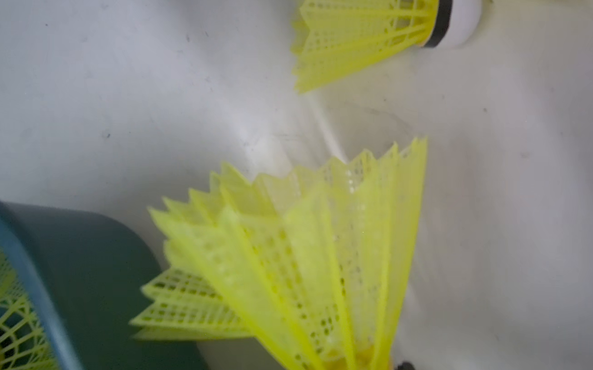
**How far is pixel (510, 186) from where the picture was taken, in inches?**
Maybe 4.8 inches.

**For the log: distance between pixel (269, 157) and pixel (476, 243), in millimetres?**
100 millimetres

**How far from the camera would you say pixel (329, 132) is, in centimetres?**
14.1 centimetres or so.

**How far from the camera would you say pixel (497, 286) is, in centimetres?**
Around 11.9 centimetres.

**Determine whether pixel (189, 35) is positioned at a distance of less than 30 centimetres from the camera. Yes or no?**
Yes.

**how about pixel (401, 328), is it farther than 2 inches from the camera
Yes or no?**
Yes.

